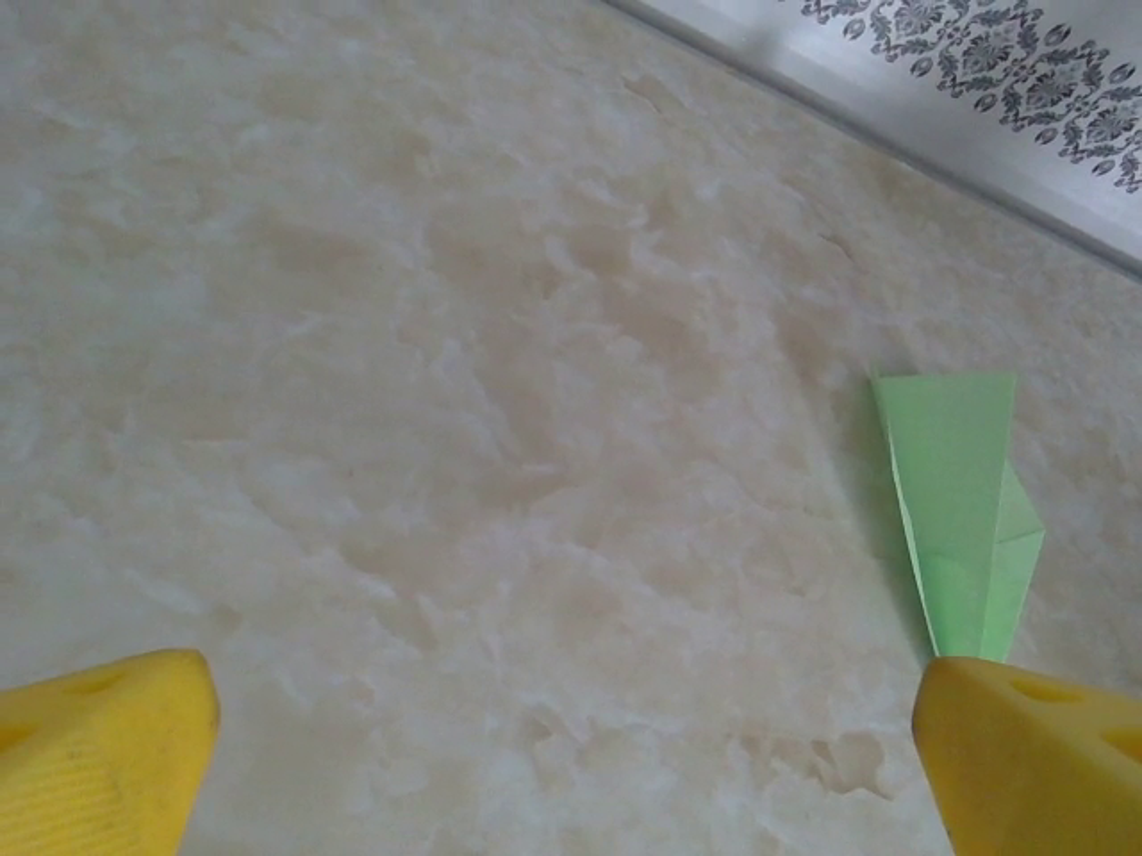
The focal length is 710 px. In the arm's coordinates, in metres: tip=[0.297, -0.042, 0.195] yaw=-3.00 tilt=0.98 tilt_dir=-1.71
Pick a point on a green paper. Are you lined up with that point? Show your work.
Green paper: at (973, 530)
Going straight down, the gripper lands at: (364, 747)
Error right in the picture ≈ 0.276 m
Error up in the picture ≈ 0.102 m
Picture right, in the arm's axes = (cos(yaw), sin(yaw)) = (cos(-3.00), sin(-3.00)) = (-0.990, -0.141)
Picture up, in the arm's axes = (-sin(yaw), cos(yaw)) = (0.141, -0.990)
Move = error right * picture right + error up * picture up = 0.276 * (-0.990, -0.141) + 0.102 * (0.141, -0.990) = (-0.259, -0.140) m
Goal = tip + move = (0.297, -0.042) + (-0.259, -0.140) = (0.038, -0.182) m
Length of the move = sqrt((-0.259)^2 + (-0.140)^2) = 0.294 m
Lined up (within 0.02 m)? 0.294 >= 0.02, so no
